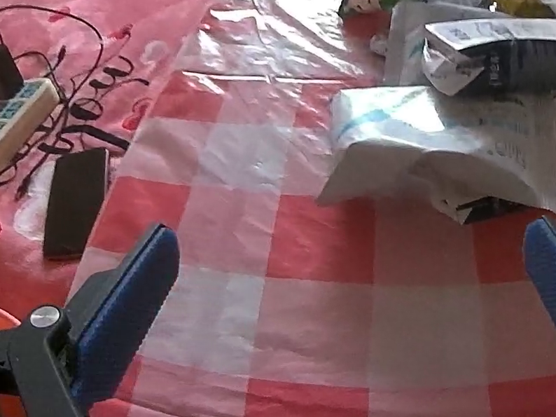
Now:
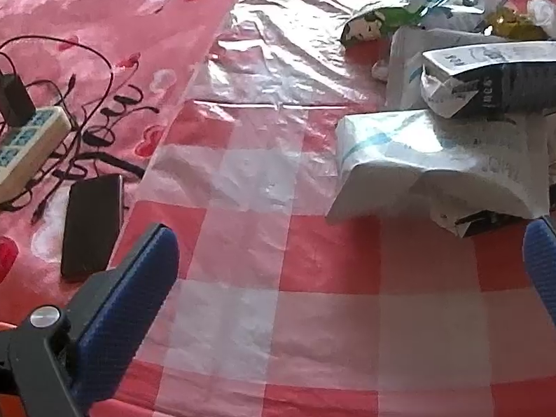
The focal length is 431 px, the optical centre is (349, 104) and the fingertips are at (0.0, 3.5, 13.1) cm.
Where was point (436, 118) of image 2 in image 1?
[438, 95]
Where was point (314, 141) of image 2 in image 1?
[307, 117]
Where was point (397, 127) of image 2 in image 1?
[396, 103]
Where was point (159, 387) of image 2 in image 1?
[137, 378]
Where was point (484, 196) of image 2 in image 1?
[488, 180]
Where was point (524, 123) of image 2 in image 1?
[532, 105]
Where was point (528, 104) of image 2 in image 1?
[536, 84]
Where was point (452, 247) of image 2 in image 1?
[451, 234]
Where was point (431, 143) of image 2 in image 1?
[432, 121]
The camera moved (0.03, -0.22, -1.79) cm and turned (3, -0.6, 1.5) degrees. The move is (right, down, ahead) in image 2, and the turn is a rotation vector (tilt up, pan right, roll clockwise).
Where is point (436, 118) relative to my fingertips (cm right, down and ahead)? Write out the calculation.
In image 1: (438, 95)
Lens distortion: small
Without the rotation = (438, 95) rotated by (-3, 0.6, -1.5) degrees = (443, 115)
Parallax in x = 443 - 436 = 7 px, too small to triangulate
Depth ≈ 27.0 cm
Right of the camera = (x - centre x) * depth / focal length = (436 - 349) * 27.0 / 431 = 5.5 cm
Down from the camera = (y - centre y) * depth / focal length = (118 - 104) * 27.0 / 431 = 0.9 cm
From the fingertips = (right, down, depth) - fingertips = (5.5, 0.9, 27.0) - (0.0, 3.5, 13.1) = (5.5, -2.6, 13.9) cm
Between the fingers? no
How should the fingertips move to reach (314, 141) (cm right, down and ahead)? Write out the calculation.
In image 1: (307, 117)
Lens distortion: small
Without the rotation = (307, 117) rotated by (-3, 0.6, -1.5) degrees = (312, 141)
Parallax in x = 312 - 314 = -2 px, too small to triangulate
Depth ≈ 31.8 cm
Right of the camera = (x - centre x) * depth / focal length = (314 - 349) * 31.8 / 431 = -2.6 cm
Down from the camera = (y - centre y) * depth / focal length = (141 - 104) * 31.8 / 431 = 2.7 cm
From the fingertips = (right, down, depth) - fingertips = (-2.6, 2.7, 31.8) - (0.0, 3.5, 13.1) = (-2.6, -0.8, 18.7) cm
Between the fingers? no
